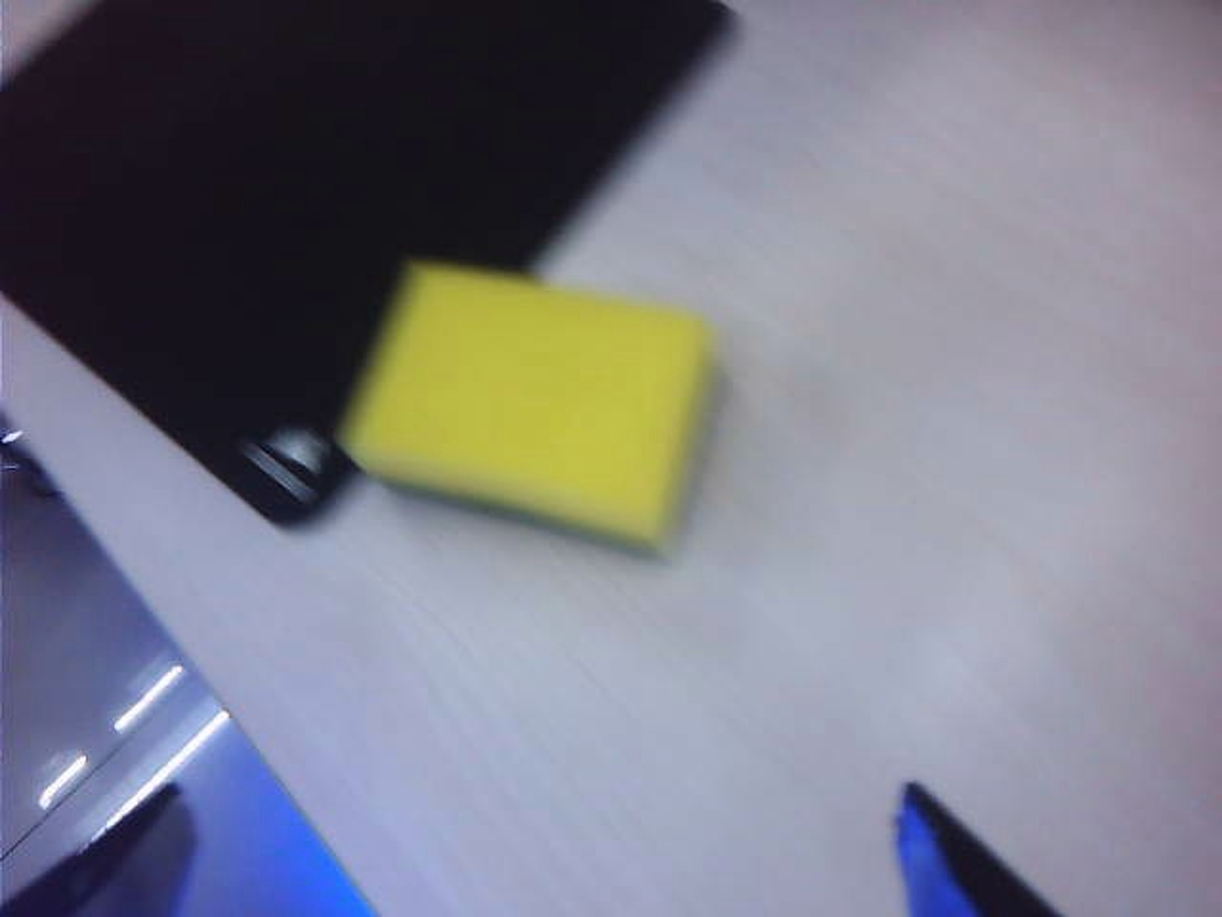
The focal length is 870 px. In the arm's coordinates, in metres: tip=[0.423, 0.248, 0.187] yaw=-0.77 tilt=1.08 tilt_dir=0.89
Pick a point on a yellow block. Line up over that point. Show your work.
Yellow block: at (537, 402)
Where the gripper would land: (687, 887)
Gap right in the picture ~ -0.038 m
Gap up in the picture ~ 0.126 m
Picture right, in the arm's axes = (cos(yaw), sin(yaw)) = (cos(-0.77), sin(-0.77)) = (0.718, -0.696)
Picture up, in the arm's axes = (-sin(yaw), cos(yaw)) = (0.696, 0.718)
Move = gap right * picture right + gap up * picture up = -0.038 * (0.718, -0.696) + 0.126 * (0.696, 0.718) = (0.060, 0.117) m
New position = tip + move = (0.423, 0.248) + (0.060, 0.117) = (0.483, 0.365) m
Distance to move = sqrt(0.060**2 + 0.117**2) = 0.131 m
Lined up before the move (within 0.02 m)? 0.131 >= 0.02, so no
